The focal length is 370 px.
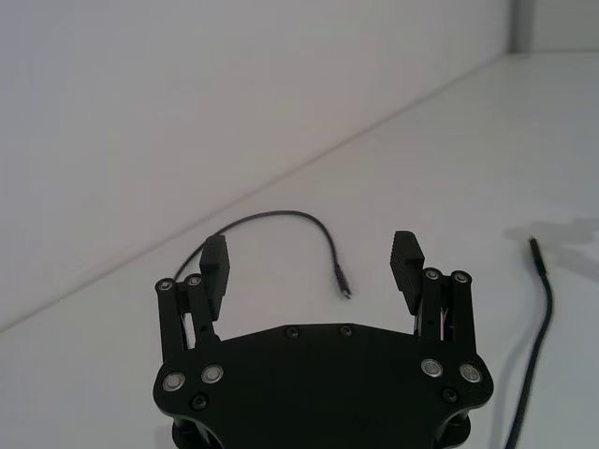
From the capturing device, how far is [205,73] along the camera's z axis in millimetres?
494

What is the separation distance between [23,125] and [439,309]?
1.484 ft

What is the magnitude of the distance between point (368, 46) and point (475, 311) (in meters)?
0.53

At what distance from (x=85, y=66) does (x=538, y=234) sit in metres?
0.51

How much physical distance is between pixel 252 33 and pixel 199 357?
0.52 metres

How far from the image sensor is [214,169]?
544 mm

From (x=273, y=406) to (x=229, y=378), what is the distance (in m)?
0.01

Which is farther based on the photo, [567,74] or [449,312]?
[567,74]

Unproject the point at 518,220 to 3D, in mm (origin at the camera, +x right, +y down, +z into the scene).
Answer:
(224, -6, 373)

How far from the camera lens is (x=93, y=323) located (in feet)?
1.40

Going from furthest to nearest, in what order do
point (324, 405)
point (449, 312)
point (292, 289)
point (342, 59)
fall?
point (342, 59) > point (292, 289) > point (449, 312) > point (324, 405)

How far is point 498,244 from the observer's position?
1.137 ft

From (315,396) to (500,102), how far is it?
2.376ft

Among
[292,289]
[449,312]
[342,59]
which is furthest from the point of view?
[342,59]

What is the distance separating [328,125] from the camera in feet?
2.14

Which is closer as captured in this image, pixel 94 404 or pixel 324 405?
pixel 324 405

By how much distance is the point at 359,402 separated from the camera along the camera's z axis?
0.10 meters

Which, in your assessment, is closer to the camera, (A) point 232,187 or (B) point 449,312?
(B) point 449,312

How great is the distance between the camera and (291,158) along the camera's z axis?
62.5 cm

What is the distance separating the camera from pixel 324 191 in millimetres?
473

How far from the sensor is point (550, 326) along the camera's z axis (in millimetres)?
265

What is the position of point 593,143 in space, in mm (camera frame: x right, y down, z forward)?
(393, -110, 485)

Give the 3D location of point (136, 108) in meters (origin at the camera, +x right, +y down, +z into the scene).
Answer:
(-0.202, -0.145, 0.454)
